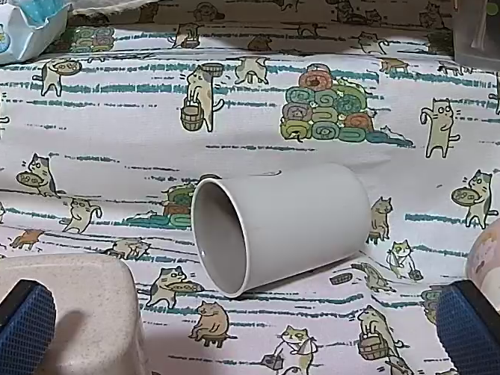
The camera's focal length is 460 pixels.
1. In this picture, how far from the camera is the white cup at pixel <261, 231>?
The white cup at pixel <261, 231> sits about 27.7 cm away.
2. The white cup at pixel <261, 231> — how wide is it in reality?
Looks like 6.9 cm.
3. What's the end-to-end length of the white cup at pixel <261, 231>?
Probably 13.0 cm.
